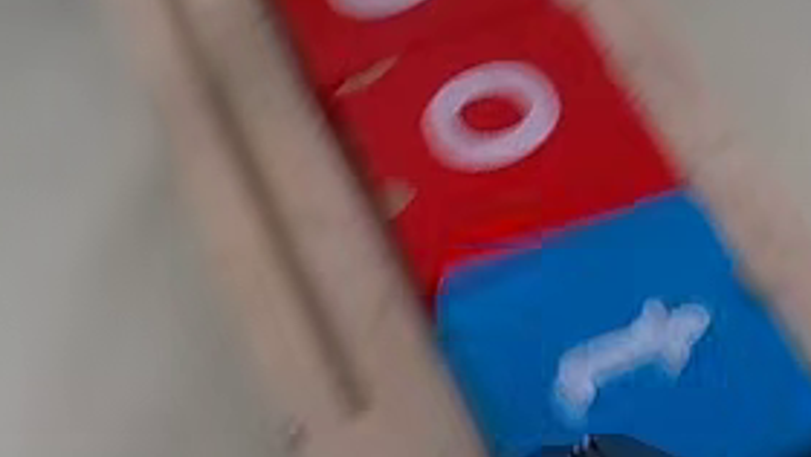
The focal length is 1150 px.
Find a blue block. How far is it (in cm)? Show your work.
Position in the image: (621, 328)
Opposite edges: (487, 437), (762, 307)
Size in pixels = sqrt((762 - 487)^2 + (437 - 307)^2) = 304 px
Actual size: about 2.9 cm
Depth = focal length * actual size / size in pixels = 1150 * 2.9 / 304 = 11.0 cm
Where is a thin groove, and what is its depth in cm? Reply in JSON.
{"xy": [351, 394], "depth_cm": 11.1}
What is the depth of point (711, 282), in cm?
10.9
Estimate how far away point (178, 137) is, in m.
0.126
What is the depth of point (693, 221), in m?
0.112
